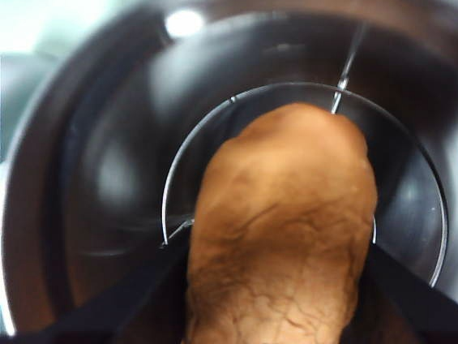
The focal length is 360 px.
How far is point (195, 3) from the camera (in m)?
0.12
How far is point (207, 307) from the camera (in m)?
0.09
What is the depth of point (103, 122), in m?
0.15
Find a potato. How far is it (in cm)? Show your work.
Position in the image: (284, 231)
Endpoints: (194, 220), (370, 232)
Size in pixels = sqrt((370 - 194)^2 + (232 - 220)^2) = 176 px
Real size: about 4.3 cm
Depth = focal length * real size / size in pixels = 360 * 4.3 / 176 = 8.8 cm
